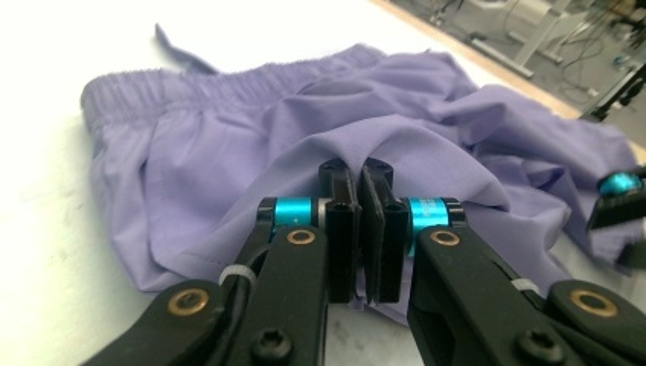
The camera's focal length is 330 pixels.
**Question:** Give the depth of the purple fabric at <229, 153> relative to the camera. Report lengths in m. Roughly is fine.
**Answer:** Depth: 0.17 metres.

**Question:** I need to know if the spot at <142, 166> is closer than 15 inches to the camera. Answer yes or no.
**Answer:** Yes.

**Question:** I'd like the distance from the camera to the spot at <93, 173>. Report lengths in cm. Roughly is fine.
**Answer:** I'd say 15 centimetres.

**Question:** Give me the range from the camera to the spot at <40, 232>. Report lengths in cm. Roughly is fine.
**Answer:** The depth is 14 centimetres.

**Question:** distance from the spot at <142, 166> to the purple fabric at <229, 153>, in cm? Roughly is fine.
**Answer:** Roughly 4 centimetres in a straight line.

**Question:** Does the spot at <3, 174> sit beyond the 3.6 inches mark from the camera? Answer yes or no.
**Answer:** Yes.

